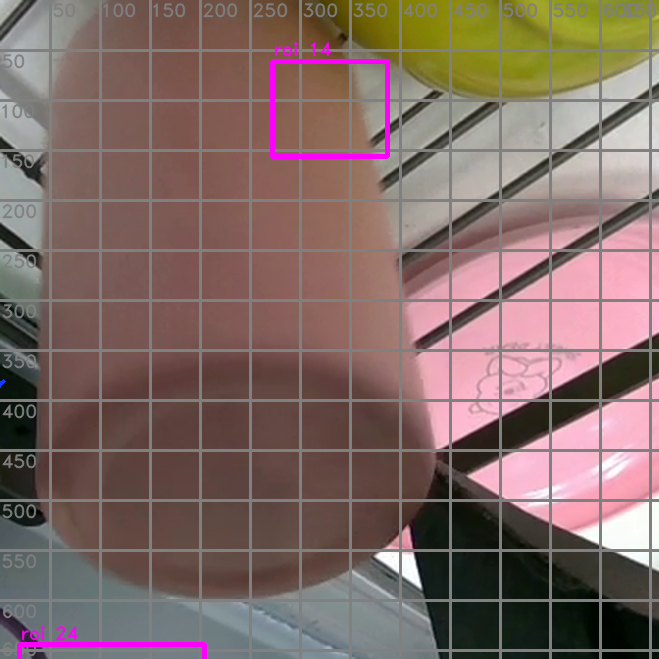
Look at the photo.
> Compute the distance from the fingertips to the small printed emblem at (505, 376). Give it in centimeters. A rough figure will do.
21 cm
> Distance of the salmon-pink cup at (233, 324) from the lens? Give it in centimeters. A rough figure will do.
10 cm
